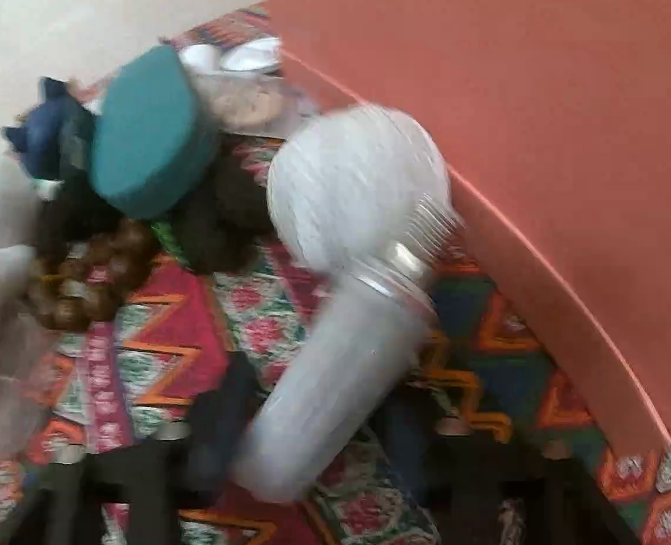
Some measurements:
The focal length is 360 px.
Question: Find the distance between pixel x=2, y=259 and the camera. I need it in cm.
Answer: 14 centimeters

Question: Say how far pixel x=2, y=259 is from pixel x=138, y=61. I need it in cm.
Answer: 15 centimeters

Question: Which one's further back, pixel x=138, y=61 or pixel x=496, y=317?
Answer: pixel x=138, y=61

Question: Estimate how far from the lens pixel x=268, y=120 is. I need it in cm.
Answer: 20 centimeters

Question: Tell me the distance between pixel x=274, y=481 and pixel x=42, y=117. I need it in cm.
Answer: 19 centimeters

Question: Please tell me whether pixel x=205, y=355 or pixel x=274, y=481 is farther from the camera.
Answer: pixel x=205, y=355

Question: Give the depth of pixel x=42, y=117 relative to the camera. I need it in cm.
Answer: 13 centimeters

